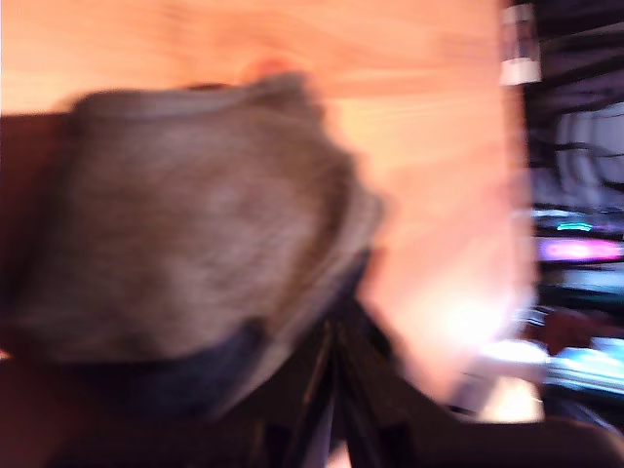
<question>What's the distance between pixel [460, 71] and pixel [359, 46]? Measure in millimeters. A rough figure will do. Just the number.</question>
<answer>151</answer>
<question>how far past pixel [460, 71] is pixel [498, 349], depth-wise
Measure in millimeters. A rough figure will do. Just the number.</question>
<answer>75</answer>
<question>Which is nearest the camera out of pixel [438, 236] and pixel [359, 46]?</question>
<answer>pixel [359, 46]</answer>
<question>What's the camera's distance to pixel [214, 150]? Measure in millimeters. A rough figure will do. Just the number.</question>
<answer>163</answer>
